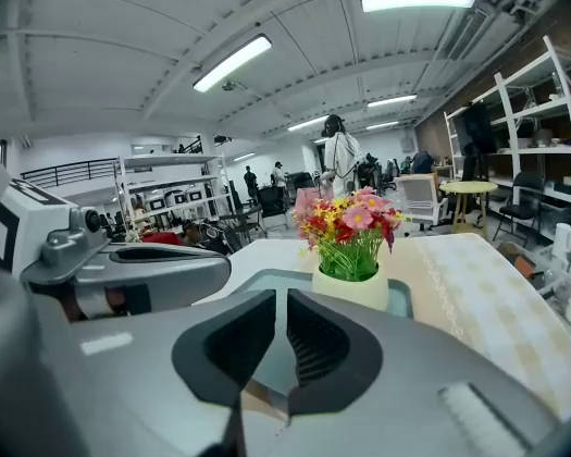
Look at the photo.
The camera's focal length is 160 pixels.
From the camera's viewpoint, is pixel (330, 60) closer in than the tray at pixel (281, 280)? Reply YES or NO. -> NO.
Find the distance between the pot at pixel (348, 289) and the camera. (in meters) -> 0.219m.
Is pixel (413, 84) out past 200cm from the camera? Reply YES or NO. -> YES.
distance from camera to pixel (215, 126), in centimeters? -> 336.1cm.
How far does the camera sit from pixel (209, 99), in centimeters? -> 236.7cm.
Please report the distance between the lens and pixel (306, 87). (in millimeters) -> 2392mm.
